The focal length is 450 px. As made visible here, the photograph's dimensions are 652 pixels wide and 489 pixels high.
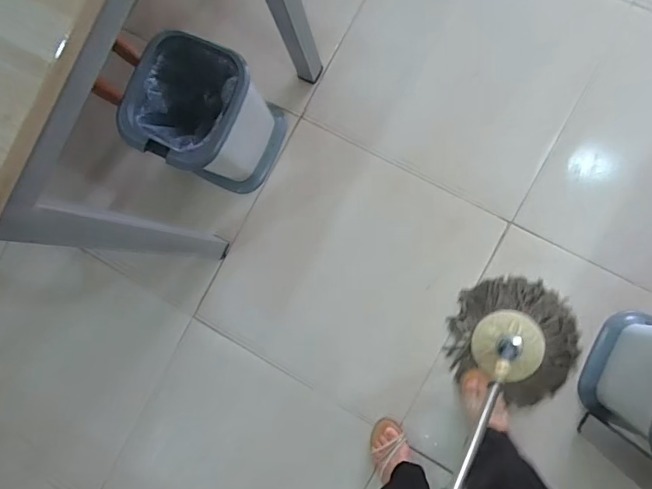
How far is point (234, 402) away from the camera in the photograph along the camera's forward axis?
1.188m

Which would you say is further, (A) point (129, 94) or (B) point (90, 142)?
(B) point (90, 142)

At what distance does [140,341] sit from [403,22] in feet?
3.541

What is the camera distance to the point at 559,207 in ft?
3.518

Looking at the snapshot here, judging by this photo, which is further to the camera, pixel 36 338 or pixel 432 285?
pixel 36 338

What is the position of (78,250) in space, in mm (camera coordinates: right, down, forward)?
(-687, 16, 1246)

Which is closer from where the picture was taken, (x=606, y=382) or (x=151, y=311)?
(x=606, y=382)

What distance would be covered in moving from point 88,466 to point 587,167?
4.734ft

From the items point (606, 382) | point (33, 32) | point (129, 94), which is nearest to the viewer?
point (33, 32)

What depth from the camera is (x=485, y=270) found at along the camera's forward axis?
107.6 centimetres

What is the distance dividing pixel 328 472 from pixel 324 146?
2.709 feet

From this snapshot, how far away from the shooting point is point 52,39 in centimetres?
43.9

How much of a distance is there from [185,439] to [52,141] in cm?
92.1

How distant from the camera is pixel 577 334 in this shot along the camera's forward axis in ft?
3.410

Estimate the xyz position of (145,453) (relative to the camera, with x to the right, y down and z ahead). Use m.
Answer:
(-0.467, 0.541, 1.165)

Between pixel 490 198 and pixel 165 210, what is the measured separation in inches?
32.44

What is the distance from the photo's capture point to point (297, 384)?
3.889ft

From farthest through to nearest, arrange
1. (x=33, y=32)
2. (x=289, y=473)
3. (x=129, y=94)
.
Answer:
(x=289, y=473)
(x=129, y=94)
(x=33, y=32)

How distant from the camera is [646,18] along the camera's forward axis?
103.4cm

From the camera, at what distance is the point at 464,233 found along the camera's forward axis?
1085 mm

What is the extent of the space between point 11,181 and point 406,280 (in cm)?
85.9

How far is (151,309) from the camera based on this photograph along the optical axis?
118.2 cm

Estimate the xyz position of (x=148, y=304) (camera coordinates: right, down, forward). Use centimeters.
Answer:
(-46.6, 15.6, 117.9)
